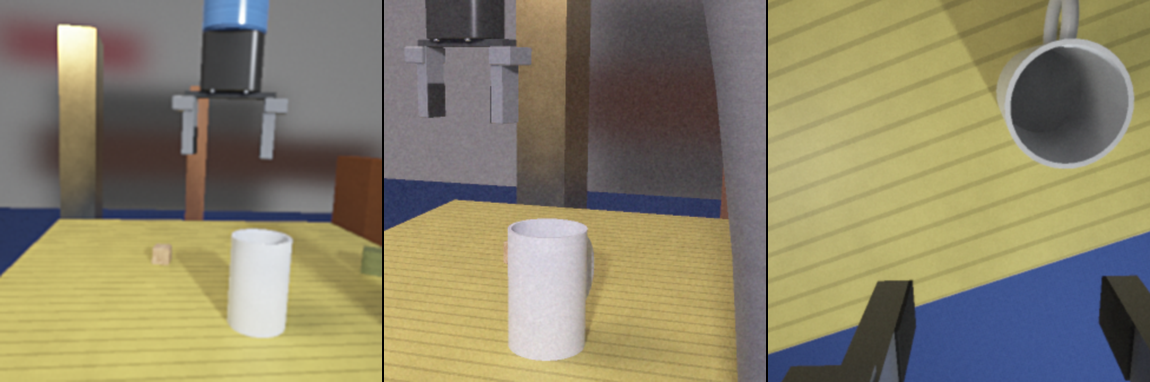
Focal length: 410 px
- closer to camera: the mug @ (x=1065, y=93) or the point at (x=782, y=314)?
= mug @ (x=1065, y=93)
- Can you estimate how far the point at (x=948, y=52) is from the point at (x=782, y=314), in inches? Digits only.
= 11.7
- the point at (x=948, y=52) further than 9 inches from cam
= Yes.
